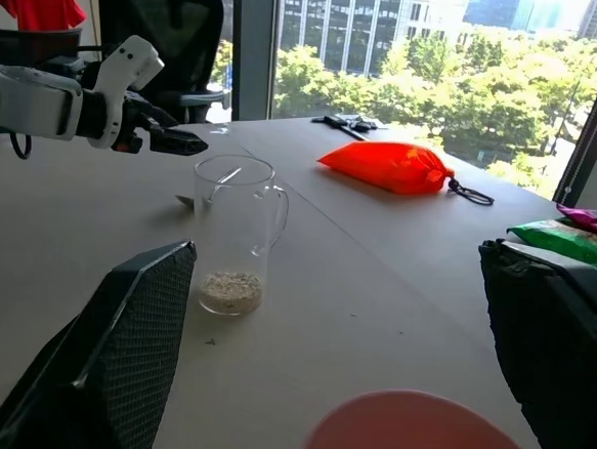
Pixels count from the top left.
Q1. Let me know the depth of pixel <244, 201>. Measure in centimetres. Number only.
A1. 32.5

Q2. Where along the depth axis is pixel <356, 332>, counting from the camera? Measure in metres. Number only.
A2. 0.353

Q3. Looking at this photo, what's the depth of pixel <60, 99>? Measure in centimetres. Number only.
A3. 38.4

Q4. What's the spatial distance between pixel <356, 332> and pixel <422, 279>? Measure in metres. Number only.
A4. 0.117

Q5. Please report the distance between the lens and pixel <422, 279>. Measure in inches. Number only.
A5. 16.9

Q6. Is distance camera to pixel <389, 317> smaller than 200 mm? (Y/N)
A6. N.

